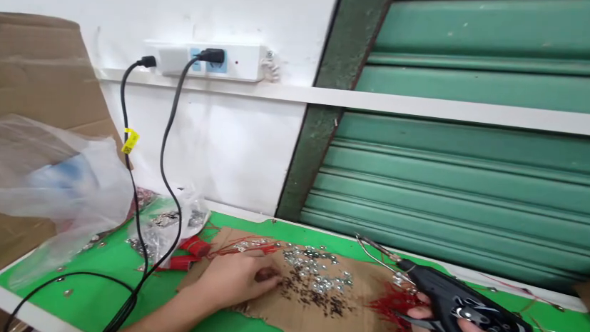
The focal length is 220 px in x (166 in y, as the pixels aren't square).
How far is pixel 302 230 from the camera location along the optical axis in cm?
48.8

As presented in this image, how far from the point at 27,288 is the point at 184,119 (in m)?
0.488

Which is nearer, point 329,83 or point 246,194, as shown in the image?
point 329,83

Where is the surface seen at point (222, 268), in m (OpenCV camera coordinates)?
(-0.104, 0.201, 0.291)

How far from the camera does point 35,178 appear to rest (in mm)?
293

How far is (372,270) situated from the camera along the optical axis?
42.2 centimetres

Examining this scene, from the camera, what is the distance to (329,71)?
342 millimetres

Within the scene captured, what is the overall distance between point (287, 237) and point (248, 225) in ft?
0.299

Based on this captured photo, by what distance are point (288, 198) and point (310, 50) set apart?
1.094 ft

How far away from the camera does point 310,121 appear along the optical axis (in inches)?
15.20

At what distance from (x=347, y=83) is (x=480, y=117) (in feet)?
0.581

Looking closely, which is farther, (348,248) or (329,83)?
(348,248)

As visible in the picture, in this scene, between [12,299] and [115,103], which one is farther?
[115,103]

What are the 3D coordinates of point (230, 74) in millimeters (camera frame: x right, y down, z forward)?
(-91, -165, 325)

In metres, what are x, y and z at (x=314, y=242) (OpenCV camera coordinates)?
(0.041, 0.216, 0.465)

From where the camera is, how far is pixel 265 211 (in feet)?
1.767

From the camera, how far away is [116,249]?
0.340m

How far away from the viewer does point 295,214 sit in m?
0.526

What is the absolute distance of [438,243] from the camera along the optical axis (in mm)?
527

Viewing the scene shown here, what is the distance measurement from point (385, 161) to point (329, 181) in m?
0.104

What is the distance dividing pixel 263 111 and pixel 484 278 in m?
0.578
